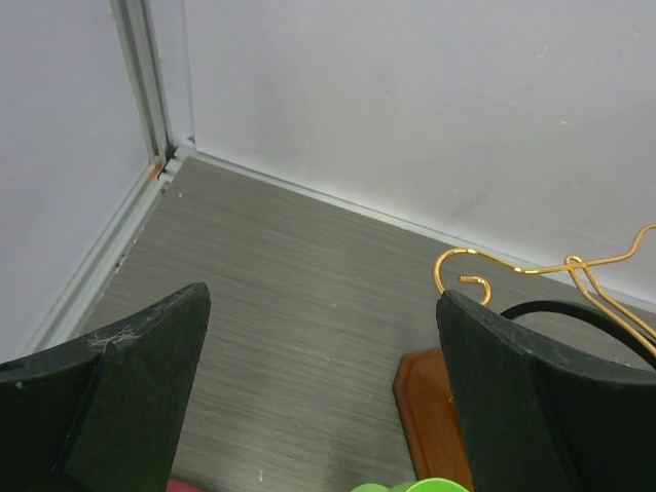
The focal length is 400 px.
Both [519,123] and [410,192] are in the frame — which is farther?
[410,192]

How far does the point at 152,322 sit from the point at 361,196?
0.534 m

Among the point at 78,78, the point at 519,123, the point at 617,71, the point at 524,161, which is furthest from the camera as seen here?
the point at 524,161

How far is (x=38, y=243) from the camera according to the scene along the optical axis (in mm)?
436

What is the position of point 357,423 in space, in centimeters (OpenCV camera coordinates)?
(3.4, 20.5, 46.2)

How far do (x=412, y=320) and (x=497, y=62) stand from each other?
0.323 m

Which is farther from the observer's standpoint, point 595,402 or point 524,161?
point 524,161

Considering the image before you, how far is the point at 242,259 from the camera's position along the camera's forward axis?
535mm

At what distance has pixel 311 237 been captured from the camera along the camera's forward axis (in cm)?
57.4

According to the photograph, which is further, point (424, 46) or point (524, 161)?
point (524, 161)

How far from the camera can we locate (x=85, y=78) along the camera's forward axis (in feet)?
1.385

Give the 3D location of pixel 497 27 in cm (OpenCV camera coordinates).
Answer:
(16.0, -20.7, 37.8)

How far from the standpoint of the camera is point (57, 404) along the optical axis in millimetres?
65

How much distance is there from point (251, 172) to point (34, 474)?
57.6 centimetres

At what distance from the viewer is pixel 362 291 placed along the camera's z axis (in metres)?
0.548

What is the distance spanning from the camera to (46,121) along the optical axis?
0.390 m

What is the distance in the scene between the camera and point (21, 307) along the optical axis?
0.441 m

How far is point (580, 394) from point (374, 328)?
1.532ft

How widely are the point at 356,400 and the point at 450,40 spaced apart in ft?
1.326

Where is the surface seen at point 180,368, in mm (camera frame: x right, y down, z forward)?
(-44, 37, 121)

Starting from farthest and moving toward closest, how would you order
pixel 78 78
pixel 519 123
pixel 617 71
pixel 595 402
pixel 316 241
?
pixel 316 241, pixel 519 123, pixel 78 78, pixel 617 71, pixel 595 402

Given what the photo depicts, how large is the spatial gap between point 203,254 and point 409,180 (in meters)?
0.300

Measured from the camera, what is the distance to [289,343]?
492 mm
